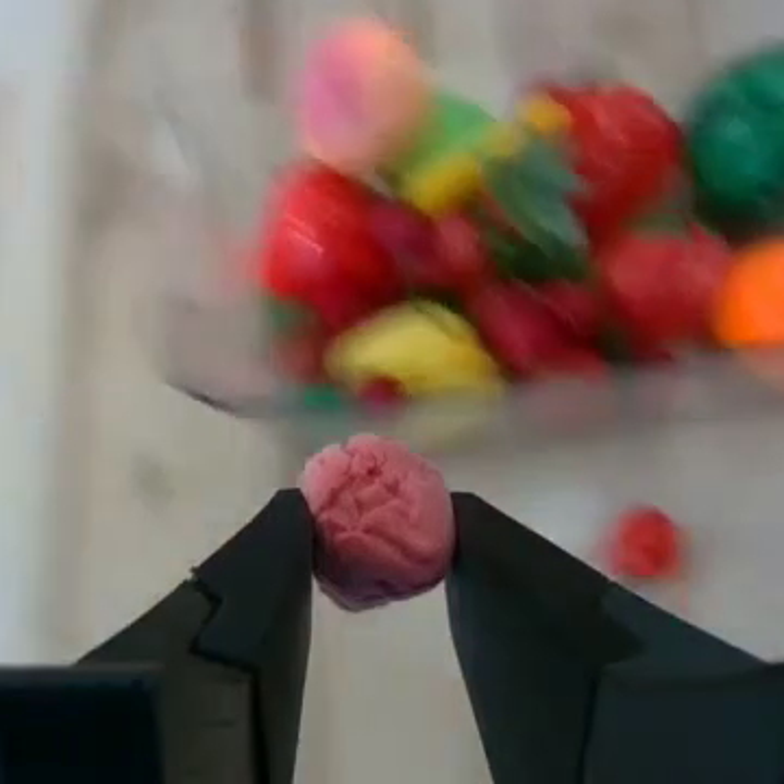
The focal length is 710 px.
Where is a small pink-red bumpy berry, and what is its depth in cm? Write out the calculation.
Pixel: (375, 519)
Edges: (366, 436), (393, 602)
Span in the image = √((393 - 366)² + (602 - 436)²) = 168 px
Physical span ≈ 2.4 cm
Distance = focal length · physical span / span in the image = 710 · 2.4 / 168 = 10.1 cm
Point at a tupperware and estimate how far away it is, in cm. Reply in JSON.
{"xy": [262, 373], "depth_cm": 30.8}
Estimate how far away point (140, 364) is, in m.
0.323
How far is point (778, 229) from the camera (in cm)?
26.1
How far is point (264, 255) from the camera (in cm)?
28.5
